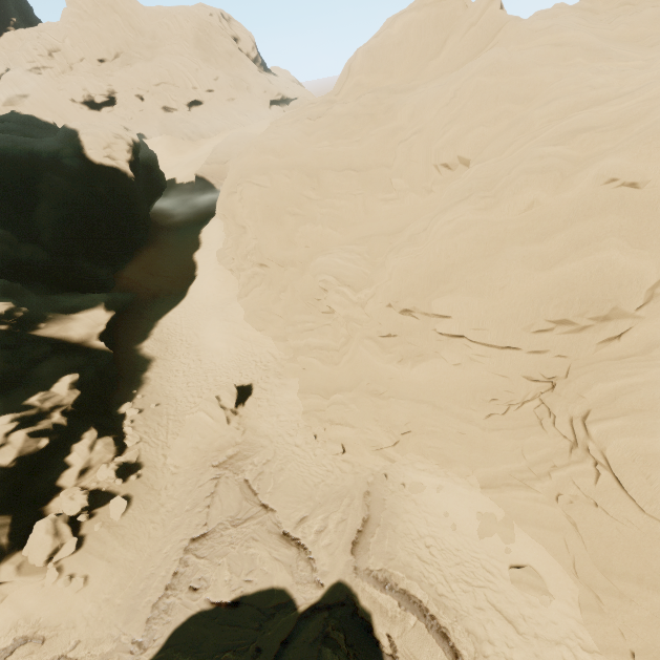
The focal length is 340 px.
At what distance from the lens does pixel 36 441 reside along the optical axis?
50.2 ft

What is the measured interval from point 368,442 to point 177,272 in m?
26.6

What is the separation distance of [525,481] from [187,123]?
237 ft

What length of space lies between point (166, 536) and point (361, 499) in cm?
843

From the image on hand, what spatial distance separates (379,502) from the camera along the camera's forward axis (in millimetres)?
13874

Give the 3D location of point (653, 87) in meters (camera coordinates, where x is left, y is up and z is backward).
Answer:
(-9.27, 6.95, -9.68)

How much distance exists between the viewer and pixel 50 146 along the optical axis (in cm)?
3170

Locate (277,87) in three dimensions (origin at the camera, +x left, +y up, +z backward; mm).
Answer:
(9716, 44924, -62457)

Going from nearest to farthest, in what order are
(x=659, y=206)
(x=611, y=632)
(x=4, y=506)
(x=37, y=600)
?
(x=659, y=206) → (x=611, y=632) → (x=37, y=600) → (x=4, y=506)

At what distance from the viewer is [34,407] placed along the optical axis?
16493 mm

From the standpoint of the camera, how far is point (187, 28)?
6155cm

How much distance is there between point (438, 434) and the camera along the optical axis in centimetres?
1384

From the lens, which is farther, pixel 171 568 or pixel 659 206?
pixel 171 568

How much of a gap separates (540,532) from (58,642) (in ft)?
56.1

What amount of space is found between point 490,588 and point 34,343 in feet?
84.5

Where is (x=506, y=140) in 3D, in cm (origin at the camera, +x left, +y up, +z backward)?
(-650, 700, -1242)

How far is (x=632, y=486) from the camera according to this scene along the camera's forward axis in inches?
297

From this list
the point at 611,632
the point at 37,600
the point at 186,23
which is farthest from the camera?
the point at 186,23

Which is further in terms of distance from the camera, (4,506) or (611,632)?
(4,506)

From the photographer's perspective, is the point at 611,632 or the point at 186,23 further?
the point at 186,23

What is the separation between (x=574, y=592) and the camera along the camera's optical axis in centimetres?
1044

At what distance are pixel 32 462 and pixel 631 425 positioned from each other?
21741 millimetres

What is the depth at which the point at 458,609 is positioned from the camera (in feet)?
35.8
